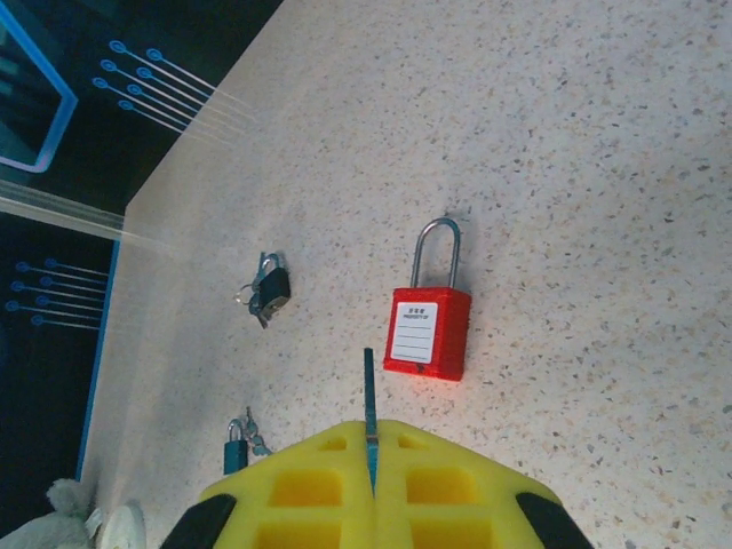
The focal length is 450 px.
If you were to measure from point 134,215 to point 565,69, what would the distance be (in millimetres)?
786

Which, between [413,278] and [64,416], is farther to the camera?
[64,416]

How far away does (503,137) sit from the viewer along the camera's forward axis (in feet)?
0.792

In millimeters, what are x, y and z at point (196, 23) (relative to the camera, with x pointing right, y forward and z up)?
(-210, 544, 314)

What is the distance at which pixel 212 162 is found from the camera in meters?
0.567

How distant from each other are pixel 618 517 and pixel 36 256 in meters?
0.948

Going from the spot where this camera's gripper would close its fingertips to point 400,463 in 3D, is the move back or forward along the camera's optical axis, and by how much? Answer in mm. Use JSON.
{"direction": "back", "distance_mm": 21}

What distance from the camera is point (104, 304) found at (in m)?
0.854

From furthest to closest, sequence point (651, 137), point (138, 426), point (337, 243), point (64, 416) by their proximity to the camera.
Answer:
point (64, 416), point (138, 426), point (337, 243), point (651, 137)

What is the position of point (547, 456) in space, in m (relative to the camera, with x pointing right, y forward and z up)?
(0.075, 0.186, -0.074)

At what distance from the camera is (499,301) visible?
22.0 centimetres

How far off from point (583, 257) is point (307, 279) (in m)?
0.209

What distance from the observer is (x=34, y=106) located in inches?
25.25

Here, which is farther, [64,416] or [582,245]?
[64,416]

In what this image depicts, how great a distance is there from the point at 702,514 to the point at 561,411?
5.5 centimetres

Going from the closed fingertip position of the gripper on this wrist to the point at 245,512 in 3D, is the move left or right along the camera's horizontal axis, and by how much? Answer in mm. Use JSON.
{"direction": "left", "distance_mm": 18}

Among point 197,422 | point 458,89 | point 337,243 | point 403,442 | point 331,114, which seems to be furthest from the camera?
point 197,422

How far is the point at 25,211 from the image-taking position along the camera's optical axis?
799mm

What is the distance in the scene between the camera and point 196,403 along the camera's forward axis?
17.31 inches

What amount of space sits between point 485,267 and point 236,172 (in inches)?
14.22

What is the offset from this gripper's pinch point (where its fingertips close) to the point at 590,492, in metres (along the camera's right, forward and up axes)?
(0.085, 0.078, -0.048)

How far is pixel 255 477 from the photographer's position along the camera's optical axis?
0.068 metres

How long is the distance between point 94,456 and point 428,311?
64.8cm

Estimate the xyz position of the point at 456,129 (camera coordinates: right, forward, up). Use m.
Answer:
(0.054, 0.269, 0.090)

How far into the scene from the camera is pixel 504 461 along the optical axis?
199 mm

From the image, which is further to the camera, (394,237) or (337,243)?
(337,243)

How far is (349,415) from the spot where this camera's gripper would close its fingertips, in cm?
19.2
